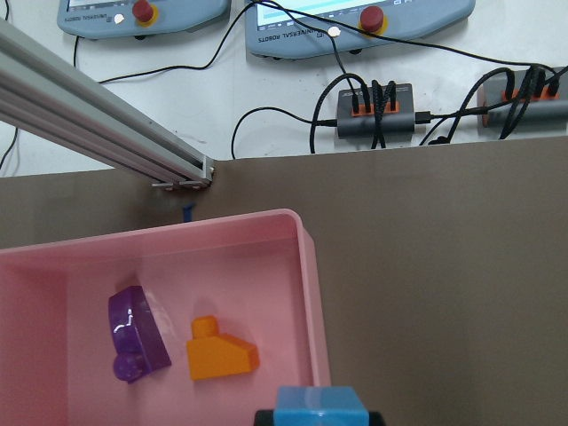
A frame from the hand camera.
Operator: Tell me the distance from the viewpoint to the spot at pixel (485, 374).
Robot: 36.6 centimetres
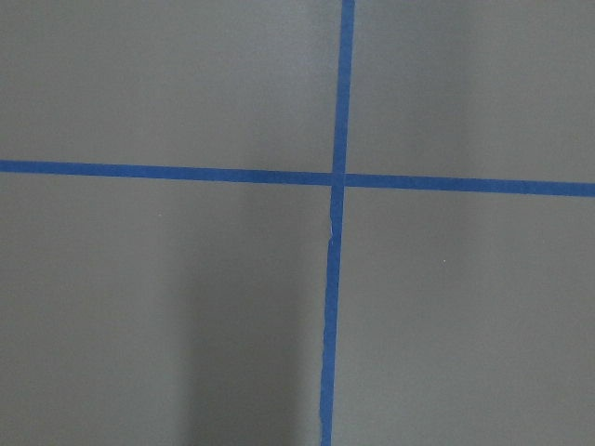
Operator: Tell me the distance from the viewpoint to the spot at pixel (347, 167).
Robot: 33.0 centimetres
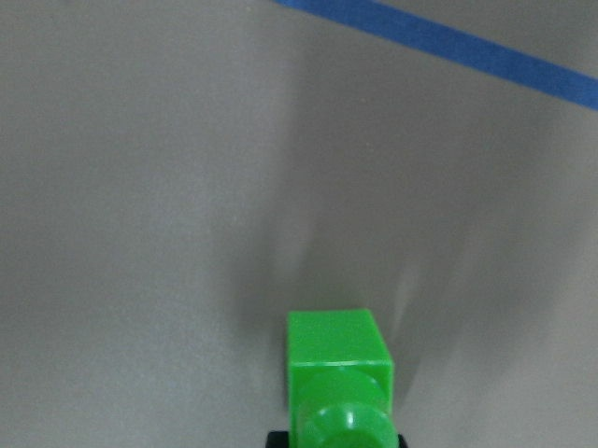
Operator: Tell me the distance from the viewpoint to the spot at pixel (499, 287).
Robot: 17.1 centimetres
